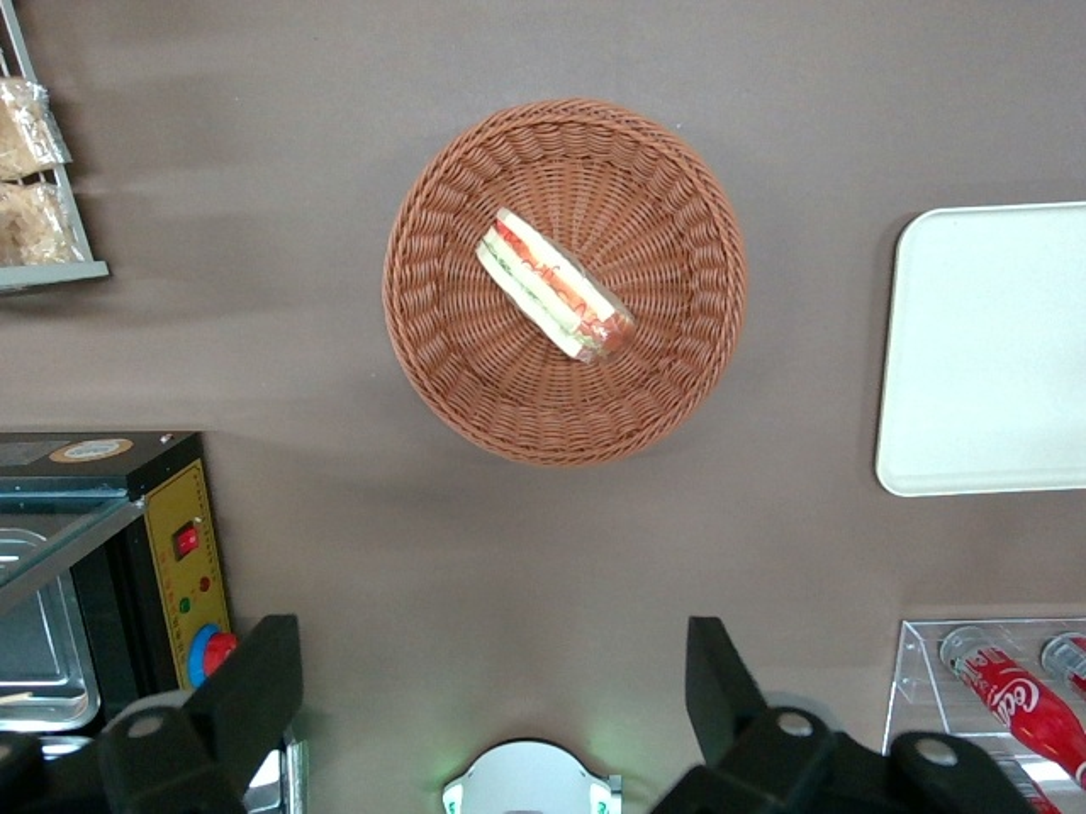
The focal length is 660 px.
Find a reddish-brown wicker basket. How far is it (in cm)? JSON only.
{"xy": [598, 177], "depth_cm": 54.6}
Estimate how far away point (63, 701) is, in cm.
55.8
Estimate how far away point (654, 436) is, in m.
0.564
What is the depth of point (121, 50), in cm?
53.2
